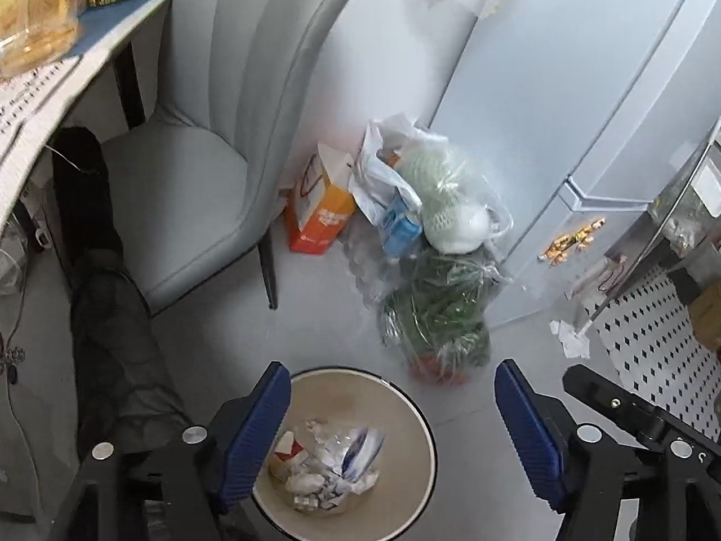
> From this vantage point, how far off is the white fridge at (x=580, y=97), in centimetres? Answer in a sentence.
The camera sees the white fridge at (x=580, y=97) at a depth of 53.8 centimetres.
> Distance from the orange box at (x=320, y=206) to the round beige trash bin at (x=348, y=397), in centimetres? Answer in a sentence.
Taking depth into account, the round beige trash bin at (x=348, y=397) and the orange box at (x=320, y=206) are 56.1 centimetres apart.
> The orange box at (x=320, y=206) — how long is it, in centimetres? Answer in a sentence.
Along its longest axis, the orange box at (x=320, y=206) measures 32.7 centimetres.
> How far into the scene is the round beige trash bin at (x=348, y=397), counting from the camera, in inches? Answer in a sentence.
The round beige trash bin at (x=348, y=397) appears at a camera distance of 19.1 inches.
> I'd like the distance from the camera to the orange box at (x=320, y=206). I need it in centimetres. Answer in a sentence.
The orange box at (x=320, y=206) sits 89.6 centimetres from the camera.
